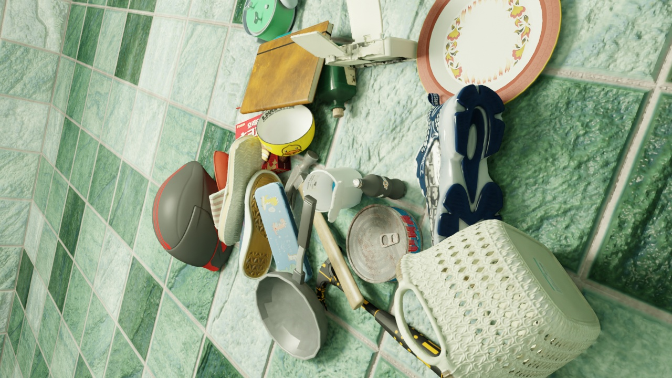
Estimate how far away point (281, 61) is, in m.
0.961
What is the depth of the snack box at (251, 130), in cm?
107.9
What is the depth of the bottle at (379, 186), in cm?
78.1
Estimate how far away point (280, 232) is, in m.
0.926
